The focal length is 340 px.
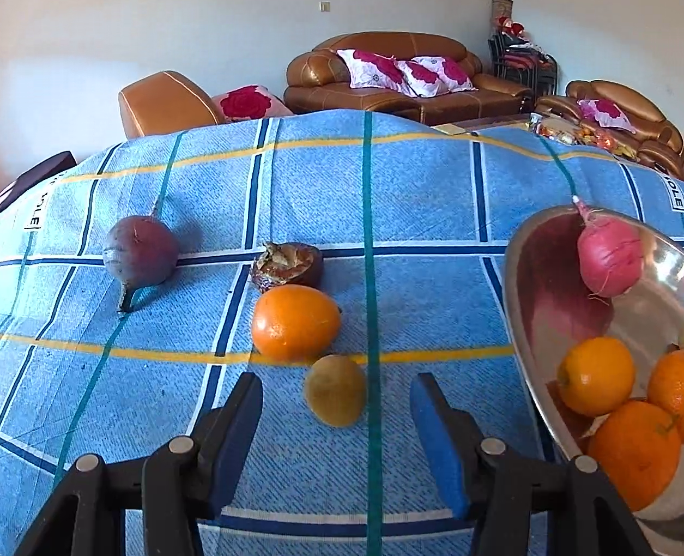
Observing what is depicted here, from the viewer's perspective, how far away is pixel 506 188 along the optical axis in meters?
0.207

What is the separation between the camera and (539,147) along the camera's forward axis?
0.228 m

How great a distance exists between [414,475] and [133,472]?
10.2 cm

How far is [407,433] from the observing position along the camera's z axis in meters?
0.130

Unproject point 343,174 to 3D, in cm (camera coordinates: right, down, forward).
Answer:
(0.1, -6.9, 21.7)

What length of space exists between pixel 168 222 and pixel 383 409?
197 mm

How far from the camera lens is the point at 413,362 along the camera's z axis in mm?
155

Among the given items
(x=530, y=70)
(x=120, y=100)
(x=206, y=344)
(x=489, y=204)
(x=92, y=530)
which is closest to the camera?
(x=92, y=530)

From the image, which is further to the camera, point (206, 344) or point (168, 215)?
point (168, 215)

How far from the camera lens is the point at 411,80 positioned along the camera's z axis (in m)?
2.029

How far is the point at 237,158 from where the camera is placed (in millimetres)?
231

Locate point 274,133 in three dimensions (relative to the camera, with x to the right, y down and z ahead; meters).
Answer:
(-0.049, -0.108, 0.229)

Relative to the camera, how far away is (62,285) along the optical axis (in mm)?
197

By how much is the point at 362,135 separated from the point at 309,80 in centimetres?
223.4

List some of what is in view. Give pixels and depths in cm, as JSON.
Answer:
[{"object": "steel bowl", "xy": [542, 255], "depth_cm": 17.3}, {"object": "brown wrinkled fruit", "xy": [286, 263], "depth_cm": 18.1}, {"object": "purple beet", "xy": [141, 253], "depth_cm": 17.7}, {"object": "pink radish", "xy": [609, 263], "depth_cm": 15.3}, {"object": "blue checked cloth", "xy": [384, 201], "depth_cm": 21.2}, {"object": "small yellow-green fruit", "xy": [335, 400], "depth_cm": 12.6}]

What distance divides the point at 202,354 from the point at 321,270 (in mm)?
81

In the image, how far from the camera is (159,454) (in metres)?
0.063

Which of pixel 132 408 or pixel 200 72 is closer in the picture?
pixel 132 408
